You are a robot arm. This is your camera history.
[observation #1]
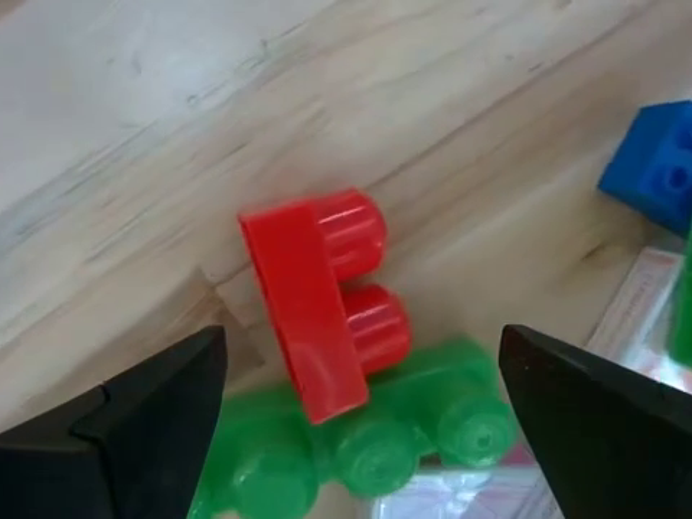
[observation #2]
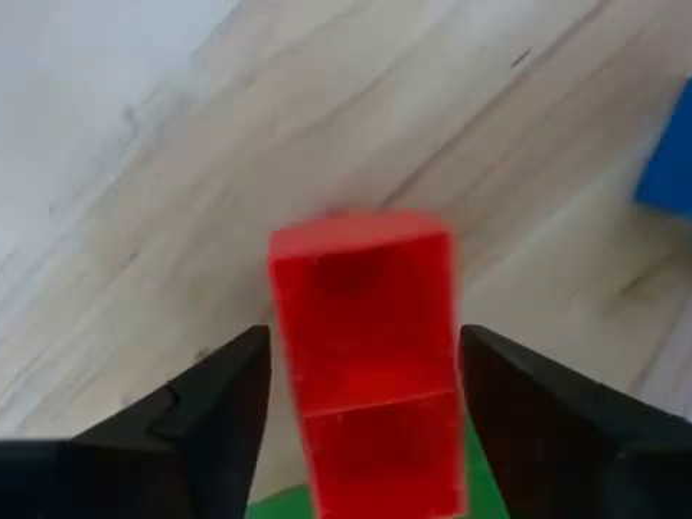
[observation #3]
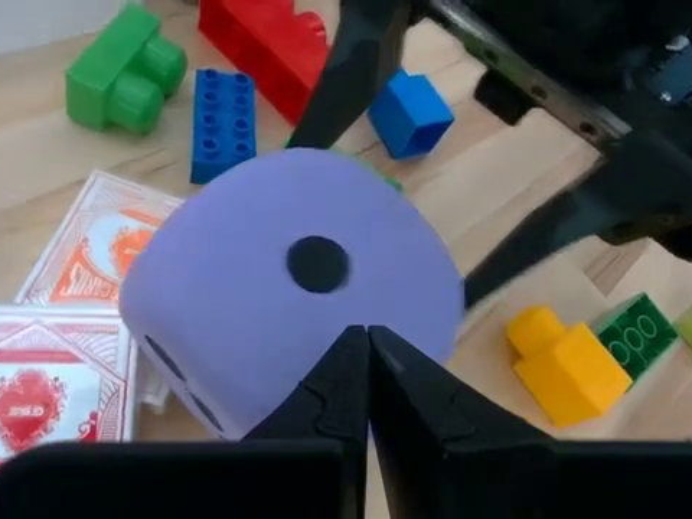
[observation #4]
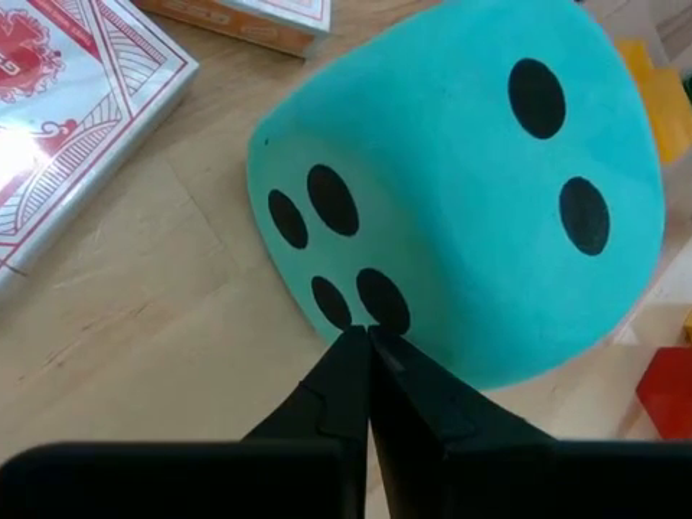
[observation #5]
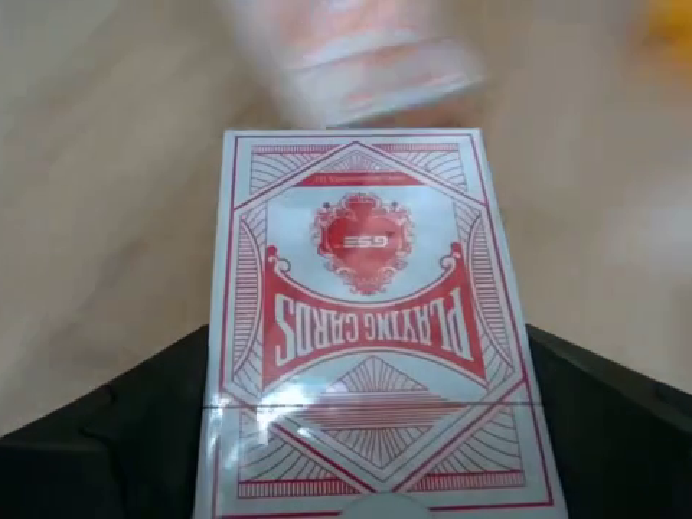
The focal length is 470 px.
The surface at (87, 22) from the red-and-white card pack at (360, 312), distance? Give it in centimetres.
Roughly 12.3 centimetres in a straight line.
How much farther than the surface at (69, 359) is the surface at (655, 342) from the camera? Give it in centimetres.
3.5 centimetres behind.
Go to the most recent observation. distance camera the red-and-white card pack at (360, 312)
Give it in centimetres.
9.5 centimetres.
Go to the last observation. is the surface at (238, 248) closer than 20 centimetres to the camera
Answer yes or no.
yes
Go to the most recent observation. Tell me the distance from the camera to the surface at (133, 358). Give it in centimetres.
Estimated at 10.1 centimetres.
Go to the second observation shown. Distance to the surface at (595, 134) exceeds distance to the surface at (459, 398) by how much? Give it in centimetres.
2.7 centimetres farther.
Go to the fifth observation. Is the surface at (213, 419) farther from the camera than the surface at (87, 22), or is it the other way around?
The surface at (87, 22) is the farther one.
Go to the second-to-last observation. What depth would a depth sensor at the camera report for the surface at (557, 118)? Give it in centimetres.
It's about 9.4 centimetres away.
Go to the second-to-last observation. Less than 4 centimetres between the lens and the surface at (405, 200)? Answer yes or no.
no
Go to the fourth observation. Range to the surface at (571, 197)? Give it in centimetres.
It's roughly 9.5 centimetres from the lens.
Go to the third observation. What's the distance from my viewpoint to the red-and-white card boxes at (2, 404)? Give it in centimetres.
About 14.2 centimetres.
